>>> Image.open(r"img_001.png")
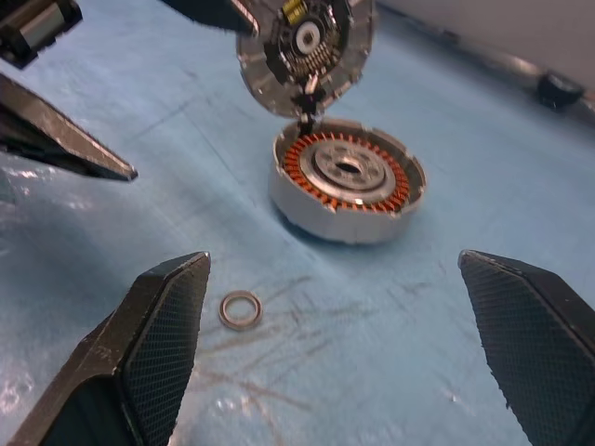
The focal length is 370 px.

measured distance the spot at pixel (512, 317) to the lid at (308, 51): 187 millimeters.
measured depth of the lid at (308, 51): 215 millimeters.
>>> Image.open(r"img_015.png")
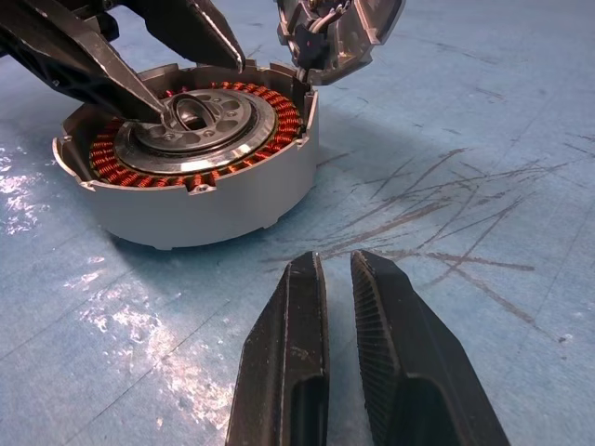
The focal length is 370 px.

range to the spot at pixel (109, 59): 112 millimeters.
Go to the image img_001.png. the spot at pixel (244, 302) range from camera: 182 millimeters.
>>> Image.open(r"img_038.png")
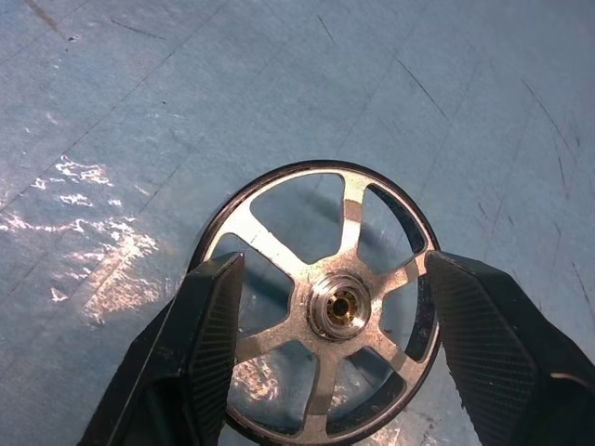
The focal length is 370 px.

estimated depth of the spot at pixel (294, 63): 170 millimeters.
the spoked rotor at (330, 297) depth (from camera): 101 millimeters.
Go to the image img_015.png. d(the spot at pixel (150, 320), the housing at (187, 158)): 54 millimeters.
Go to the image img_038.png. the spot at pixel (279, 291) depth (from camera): 126 millimeters.
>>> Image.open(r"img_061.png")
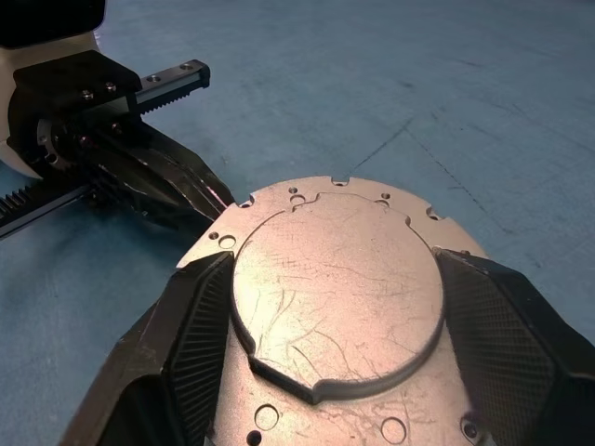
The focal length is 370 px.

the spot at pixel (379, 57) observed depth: 305 millimeters.
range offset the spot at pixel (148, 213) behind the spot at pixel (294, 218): 34 millimeters.
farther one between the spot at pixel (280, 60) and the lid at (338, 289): The spot at pixel (280, 60).
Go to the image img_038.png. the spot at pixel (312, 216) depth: 145 millimeters.
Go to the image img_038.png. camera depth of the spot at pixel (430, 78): 200 millimeters.
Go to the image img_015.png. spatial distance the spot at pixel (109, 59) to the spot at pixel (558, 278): 156 millimeters.
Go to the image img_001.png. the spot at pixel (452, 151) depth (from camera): 322 millimeters.
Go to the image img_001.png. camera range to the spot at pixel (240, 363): 162 millimeters.
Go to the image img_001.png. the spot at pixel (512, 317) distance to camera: 80 millimeters.
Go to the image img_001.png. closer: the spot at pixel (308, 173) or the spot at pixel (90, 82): The spot at pixel (308, 173).
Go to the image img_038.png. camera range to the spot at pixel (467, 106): 203 millimeters.
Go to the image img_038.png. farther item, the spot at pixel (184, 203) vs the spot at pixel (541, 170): The spot at pixel (541, 170).
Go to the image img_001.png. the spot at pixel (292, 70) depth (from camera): 217 millimeters.
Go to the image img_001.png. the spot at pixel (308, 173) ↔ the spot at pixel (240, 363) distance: 111 millimeters.
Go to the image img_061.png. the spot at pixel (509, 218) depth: 176 millimeters.
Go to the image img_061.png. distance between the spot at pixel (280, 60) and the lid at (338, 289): 263 millimeters.
